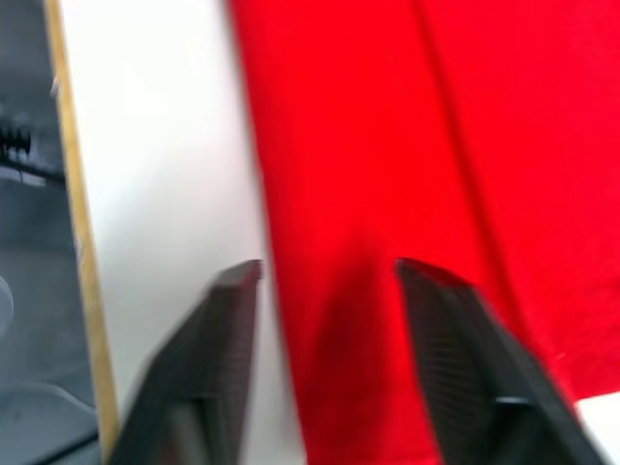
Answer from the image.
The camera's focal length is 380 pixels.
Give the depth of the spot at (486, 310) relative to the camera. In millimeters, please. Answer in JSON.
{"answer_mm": 69}
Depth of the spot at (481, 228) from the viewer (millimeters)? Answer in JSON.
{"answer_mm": 124}
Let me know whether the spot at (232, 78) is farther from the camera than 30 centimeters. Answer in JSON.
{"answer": false}
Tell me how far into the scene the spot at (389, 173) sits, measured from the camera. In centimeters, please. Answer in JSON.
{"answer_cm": 12.9}
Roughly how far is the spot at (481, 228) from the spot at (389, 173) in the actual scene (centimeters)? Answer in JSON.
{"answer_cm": 3.5}
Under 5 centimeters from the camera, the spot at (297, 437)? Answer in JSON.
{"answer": false}
